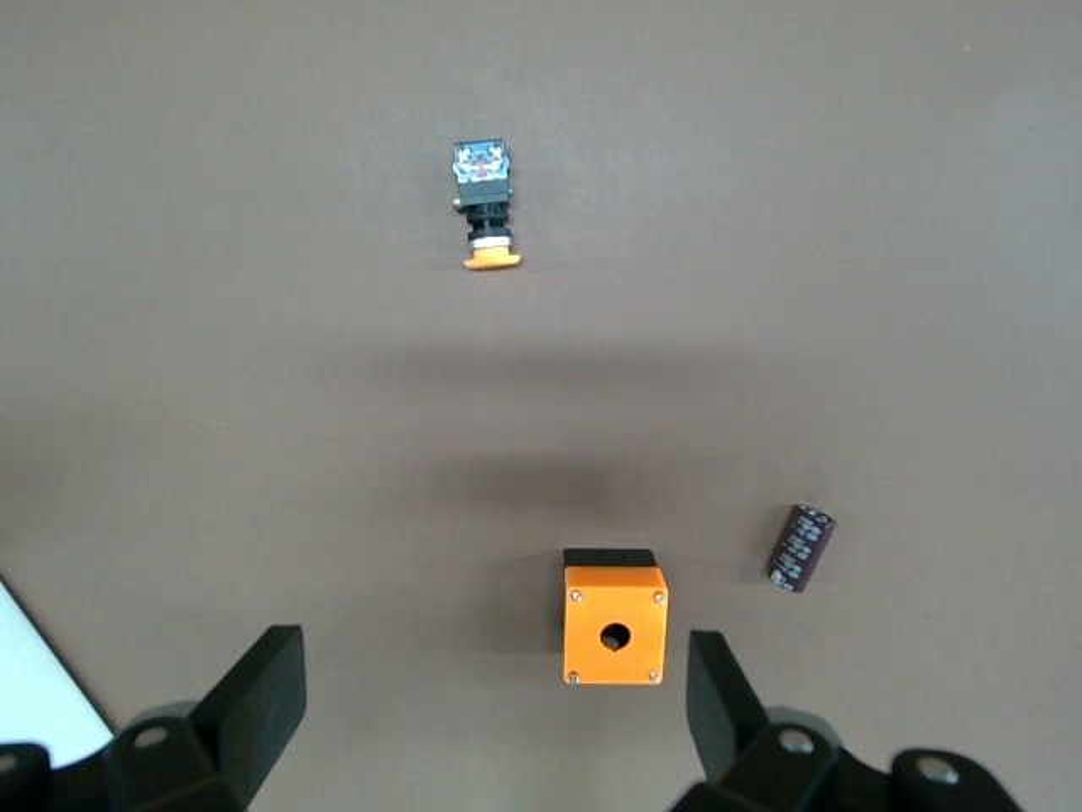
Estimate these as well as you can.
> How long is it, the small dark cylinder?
0.066 metres, roughly.
